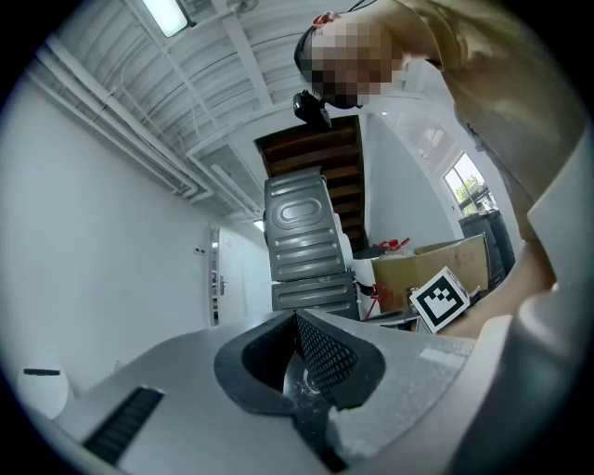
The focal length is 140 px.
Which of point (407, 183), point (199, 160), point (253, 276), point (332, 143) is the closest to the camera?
point (407, 183)

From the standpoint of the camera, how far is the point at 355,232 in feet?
7.613

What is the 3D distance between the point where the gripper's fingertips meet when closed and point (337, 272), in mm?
748

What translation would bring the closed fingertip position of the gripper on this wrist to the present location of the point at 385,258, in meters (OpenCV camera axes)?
(0.537, 0.074, 0.687)

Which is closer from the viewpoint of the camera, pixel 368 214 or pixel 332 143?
pixel 332 143

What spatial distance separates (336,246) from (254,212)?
6.925ft

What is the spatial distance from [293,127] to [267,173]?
0.665 m

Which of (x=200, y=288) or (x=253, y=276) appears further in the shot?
(x=253, y=276)

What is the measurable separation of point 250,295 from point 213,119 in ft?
9.590

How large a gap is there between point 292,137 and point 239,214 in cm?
171.1

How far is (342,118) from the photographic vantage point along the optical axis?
4.367 feet

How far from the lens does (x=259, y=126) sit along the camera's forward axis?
3.868 ft

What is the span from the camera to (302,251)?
0.879 meters

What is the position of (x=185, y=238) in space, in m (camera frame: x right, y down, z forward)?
(-1.589, 0.009, 1.644)

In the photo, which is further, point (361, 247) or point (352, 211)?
point (361, 247)

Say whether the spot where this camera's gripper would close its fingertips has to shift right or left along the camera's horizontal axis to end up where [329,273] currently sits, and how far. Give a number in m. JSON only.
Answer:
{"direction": "right", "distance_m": 0.172}

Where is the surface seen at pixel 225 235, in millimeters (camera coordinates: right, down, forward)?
(-1325, -56, 2375)

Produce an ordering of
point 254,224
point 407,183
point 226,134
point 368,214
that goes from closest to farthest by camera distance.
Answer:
point 407,183 → point 226,134 → point 368,214 → point 254,224

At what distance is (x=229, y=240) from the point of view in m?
2.462

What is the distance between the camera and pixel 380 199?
1698 millimetres

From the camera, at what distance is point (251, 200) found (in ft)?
7.435

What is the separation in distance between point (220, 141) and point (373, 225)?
2.391 metres

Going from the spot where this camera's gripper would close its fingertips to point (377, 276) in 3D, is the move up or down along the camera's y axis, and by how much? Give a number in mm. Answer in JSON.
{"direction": "down", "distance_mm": 235}

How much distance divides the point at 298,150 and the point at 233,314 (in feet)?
8.979

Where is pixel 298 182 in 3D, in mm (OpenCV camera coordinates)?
(-5, -432, 1036)

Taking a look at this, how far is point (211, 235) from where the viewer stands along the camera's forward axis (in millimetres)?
2148

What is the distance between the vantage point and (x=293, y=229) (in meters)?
0.930
